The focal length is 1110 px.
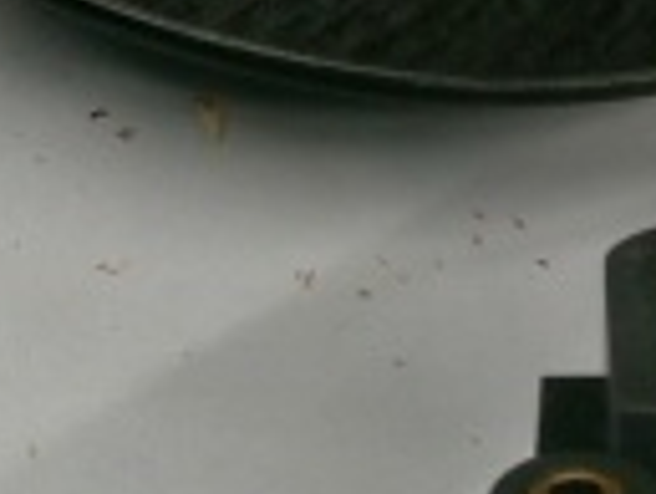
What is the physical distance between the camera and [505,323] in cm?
14.2

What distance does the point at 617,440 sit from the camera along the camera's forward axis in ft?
0.247

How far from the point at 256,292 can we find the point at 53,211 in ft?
0.088

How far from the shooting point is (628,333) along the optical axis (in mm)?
84

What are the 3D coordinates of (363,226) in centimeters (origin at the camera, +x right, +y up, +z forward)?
(0.5, 0.3, 14.9)

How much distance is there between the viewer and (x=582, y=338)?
5.57 inches

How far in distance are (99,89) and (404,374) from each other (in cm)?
5.7

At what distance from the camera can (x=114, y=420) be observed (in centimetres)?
13.5

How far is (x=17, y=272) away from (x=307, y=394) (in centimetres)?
3.8

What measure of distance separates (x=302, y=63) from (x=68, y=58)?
0.041 metres

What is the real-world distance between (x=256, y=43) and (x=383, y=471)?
0.052m

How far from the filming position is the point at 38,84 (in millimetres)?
157

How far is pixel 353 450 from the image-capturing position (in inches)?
5.27

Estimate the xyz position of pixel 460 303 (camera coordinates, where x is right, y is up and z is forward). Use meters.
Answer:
(0.017, -0.007, 0.144)

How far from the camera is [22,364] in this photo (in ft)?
0.454

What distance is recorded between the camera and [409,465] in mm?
133

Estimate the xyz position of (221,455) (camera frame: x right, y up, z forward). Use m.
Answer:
(-0.011, -0.024, 0.134)

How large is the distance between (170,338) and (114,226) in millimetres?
17
